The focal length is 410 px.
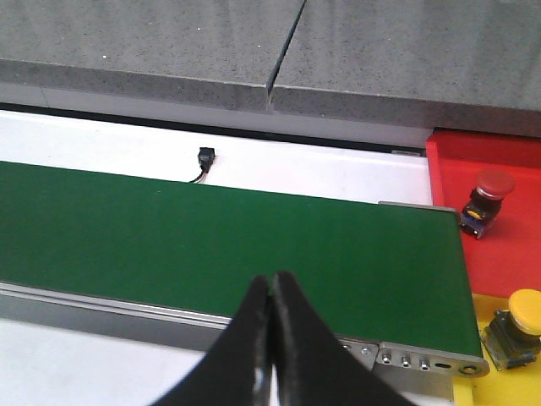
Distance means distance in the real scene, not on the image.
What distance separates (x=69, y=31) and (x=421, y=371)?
66.7cm

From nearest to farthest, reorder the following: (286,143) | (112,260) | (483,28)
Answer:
1. (112,260)
2. (286,143)
3. (483,28)

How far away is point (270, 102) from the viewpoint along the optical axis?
1.807 feet

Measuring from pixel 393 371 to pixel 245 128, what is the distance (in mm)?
380

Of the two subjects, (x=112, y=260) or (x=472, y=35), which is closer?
(x=112, y=260)

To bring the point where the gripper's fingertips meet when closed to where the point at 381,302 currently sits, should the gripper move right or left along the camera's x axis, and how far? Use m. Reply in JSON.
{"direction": "right", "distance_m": 0.087}

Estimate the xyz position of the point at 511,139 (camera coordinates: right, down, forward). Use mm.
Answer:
(299, -69, 524)

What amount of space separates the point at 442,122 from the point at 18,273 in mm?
487

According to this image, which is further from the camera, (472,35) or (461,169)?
(472,35)

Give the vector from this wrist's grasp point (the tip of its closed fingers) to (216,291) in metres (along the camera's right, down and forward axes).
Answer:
(-0.048, 0.050, 0.231)

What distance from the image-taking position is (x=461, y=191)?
520 mm

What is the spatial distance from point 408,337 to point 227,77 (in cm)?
38.6

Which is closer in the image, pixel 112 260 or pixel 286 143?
pixel 112 260

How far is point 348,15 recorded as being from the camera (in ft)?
2.24

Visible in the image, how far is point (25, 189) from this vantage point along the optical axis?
0.42 metres

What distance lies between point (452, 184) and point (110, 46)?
518mm

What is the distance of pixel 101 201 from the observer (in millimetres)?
420

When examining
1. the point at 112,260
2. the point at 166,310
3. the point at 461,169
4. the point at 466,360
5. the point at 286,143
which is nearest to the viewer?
the point at 466,360

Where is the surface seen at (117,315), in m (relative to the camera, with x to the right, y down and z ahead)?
(-0.133, 0.103, 0.354)

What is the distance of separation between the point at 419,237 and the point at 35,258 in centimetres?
34.8

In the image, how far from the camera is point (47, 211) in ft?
1.34

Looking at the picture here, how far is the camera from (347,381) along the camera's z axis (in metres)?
0.07

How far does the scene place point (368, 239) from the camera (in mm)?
382

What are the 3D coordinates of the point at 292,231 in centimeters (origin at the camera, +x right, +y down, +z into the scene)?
(1.9, 3.5, 39.1)

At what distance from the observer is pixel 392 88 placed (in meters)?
0.52

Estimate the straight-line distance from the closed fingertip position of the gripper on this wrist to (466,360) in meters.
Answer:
0.25

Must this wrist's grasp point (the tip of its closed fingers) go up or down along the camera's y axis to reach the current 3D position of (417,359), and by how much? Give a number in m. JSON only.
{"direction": "down", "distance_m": 0.091}
